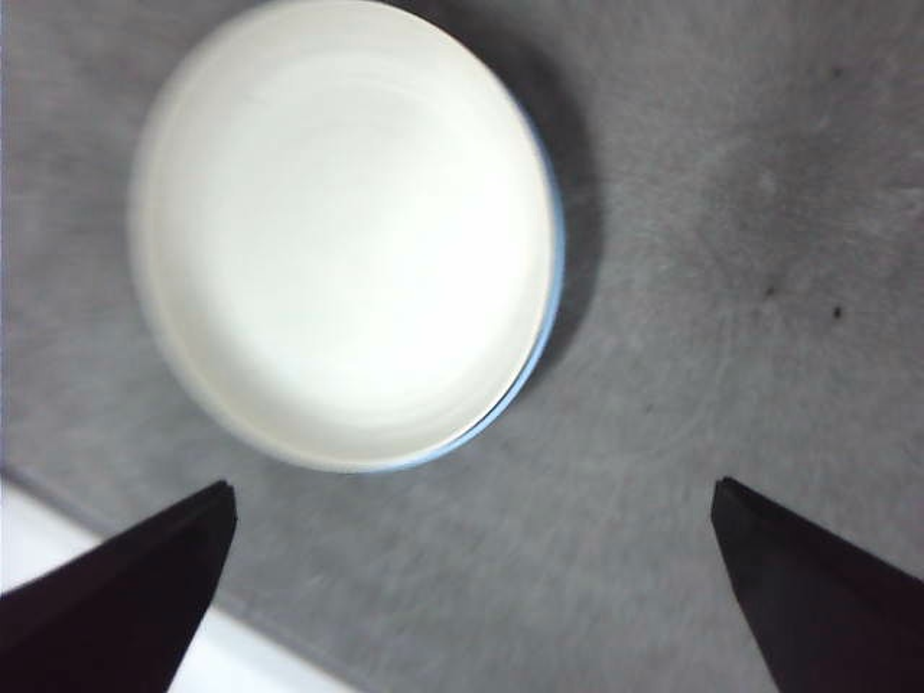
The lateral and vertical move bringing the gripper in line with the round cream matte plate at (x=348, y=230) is 6.0 cm left and 1.1 cm up.
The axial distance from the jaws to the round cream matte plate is 20.5 cm.
